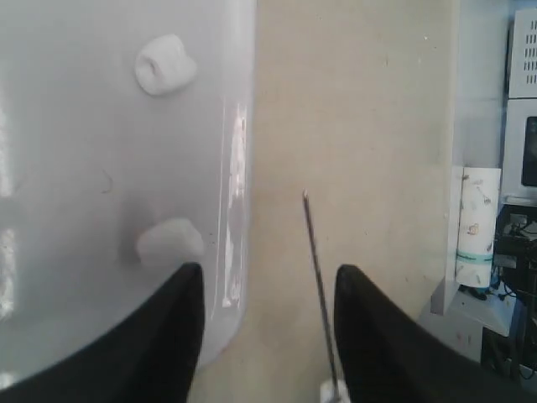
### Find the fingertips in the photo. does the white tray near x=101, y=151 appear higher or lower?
higher

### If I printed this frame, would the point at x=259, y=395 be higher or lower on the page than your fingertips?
lower

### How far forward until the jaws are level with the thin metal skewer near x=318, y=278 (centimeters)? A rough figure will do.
21cm

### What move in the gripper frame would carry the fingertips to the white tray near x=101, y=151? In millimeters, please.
74mm to the left, 21mm up, 73mm forward

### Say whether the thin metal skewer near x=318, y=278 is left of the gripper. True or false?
false

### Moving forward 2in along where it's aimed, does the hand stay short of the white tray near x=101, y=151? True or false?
true

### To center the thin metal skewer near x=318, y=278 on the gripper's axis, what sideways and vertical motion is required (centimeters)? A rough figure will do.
4cm to the right, 13cm down

